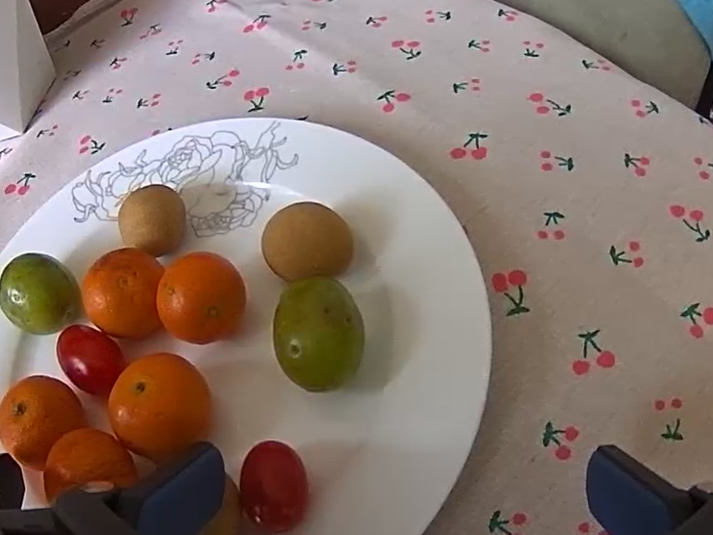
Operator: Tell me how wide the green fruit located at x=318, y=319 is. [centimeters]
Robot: Roughly 3 centimeters.
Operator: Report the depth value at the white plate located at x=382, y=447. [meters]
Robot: Roughly 0.18 meters.
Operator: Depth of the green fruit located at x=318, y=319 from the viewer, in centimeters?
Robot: Roughly 18 centimeters.
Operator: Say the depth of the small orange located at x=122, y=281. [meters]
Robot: Roughly 0.19 meters.
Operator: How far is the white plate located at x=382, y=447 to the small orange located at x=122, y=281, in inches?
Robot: Roughly 4 inches.
